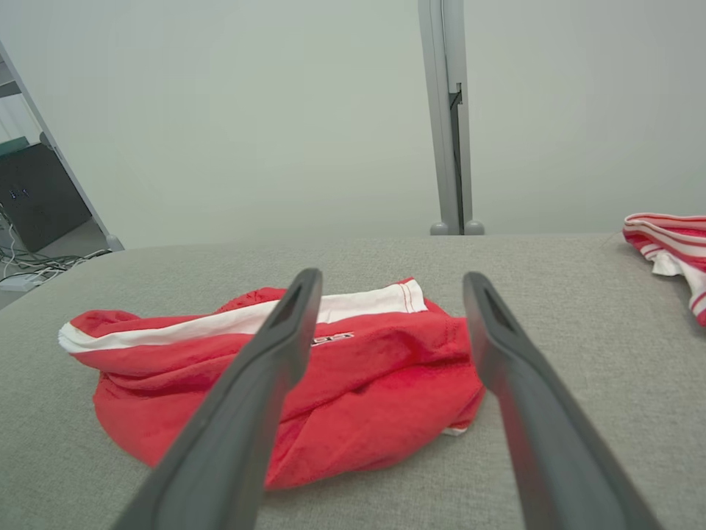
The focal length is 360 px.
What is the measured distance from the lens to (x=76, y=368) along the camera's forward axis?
35.9 centimetres

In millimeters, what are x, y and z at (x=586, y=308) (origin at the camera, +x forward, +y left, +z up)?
(274, -189, -35)

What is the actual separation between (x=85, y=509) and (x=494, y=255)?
0.387 m

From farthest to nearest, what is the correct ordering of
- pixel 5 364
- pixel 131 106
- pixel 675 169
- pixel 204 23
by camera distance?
pixel 131 106 > pixel 204 23 > pixel 675 169 > pixel 5 364

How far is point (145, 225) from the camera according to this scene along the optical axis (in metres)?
1.047

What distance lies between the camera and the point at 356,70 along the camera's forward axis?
2.101 ft

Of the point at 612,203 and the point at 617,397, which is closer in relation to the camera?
the point at 617,397

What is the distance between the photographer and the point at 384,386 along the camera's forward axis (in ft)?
0.662

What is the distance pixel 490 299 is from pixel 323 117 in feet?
2.261

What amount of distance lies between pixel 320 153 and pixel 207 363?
1.939 feet

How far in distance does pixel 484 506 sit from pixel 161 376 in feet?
0.689

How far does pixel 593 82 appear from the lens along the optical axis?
1.705 ft

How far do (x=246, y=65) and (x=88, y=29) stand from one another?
0.366 metres

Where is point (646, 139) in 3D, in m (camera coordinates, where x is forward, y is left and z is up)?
(0.530, -0.479, 0.206)

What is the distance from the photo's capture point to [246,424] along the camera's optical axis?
66 millimetres

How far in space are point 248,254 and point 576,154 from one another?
22.01 inches

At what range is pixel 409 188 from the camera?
72.2cm

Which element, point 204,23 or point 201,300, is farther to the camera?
point 204,23

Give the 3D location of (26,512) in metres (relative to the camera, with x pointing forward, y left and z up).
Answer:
(0.245, 0.210, -0.160)

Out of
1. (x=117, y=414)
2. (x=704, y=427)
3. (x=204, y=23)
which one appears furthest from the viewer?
(x=204, y=23)

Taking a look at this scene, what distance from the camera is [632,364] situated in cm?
22.1

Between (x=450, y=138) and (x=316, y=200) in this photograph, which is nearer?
(x=450, y=138)

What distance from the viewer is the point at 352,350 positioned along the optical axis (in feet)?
0.671
